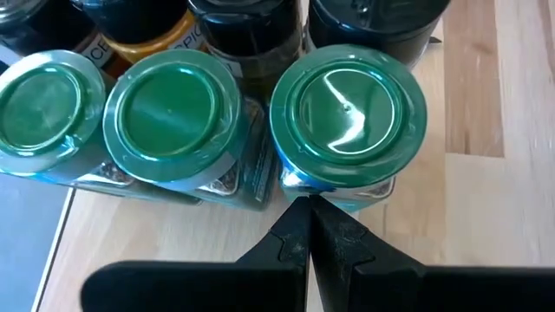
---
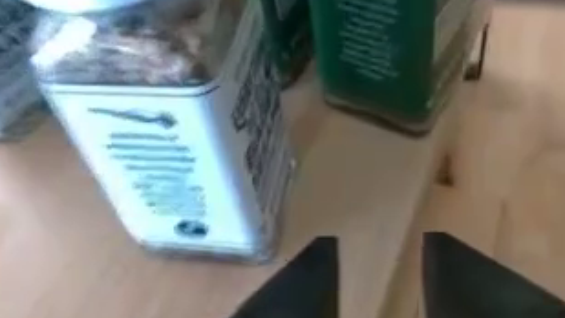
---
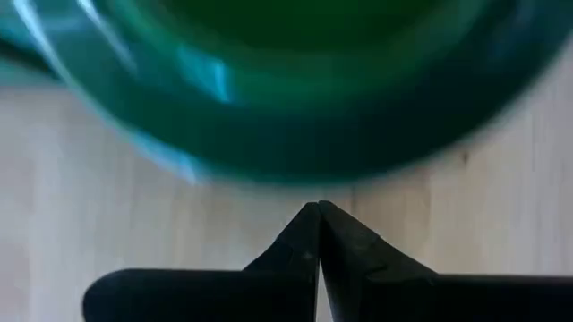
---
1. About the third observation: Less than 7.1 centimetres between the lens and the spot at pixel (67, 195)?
No
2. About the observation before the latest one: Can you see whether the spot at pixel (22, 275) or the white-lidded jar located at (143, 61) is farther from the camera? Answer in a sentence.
It would be the spot at pixel (22, 275).
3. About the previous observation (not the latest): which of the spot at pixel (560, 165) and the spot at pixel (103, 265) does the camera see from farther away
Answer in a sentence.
The spot at pixel (560, 165) sits farther back.
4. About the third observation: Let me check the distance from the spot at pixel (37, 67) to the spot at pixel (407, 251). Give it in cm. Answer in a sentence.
My estimate is 20.8 centimetres.
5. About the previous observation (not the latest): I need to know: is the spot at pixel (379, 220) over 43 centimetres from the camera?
No
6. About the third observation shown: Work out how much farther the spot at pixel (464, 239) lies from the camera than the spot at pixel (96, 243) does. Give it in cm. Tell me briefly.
Roughly 5.0 centimetres.
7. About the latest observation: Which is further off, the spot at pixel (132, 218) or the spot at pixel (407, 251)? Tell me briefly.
Looks like the spot at pixel (407, 251).
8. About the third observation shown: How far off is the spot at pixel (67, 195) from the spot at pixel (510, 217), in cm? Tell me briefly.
Straight line: 23.8 centimetres.
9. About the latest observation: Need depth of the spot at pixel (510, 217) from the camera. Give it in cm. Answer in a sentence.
It's roughly 17.5 centimetres from the lens.
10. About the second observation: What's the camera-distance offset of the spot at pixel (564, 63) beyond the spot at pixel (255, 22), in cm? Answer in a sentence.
The spot at pixel (564, 63) is 13.0 centimetres farther back.
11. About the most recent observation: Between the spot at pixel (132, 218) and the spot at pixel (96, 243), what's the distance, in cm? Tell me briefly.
Around 1.9 centimetres, point to point.
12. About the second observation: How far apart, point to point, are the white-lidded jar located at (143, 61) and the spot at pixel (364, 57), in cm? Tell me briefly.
About 8.2 centimetres.
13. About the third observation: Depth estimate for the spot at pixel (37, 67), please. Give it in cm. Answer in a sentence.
The spot at pixel (37, 67) sits about 12.2 centimetres away.
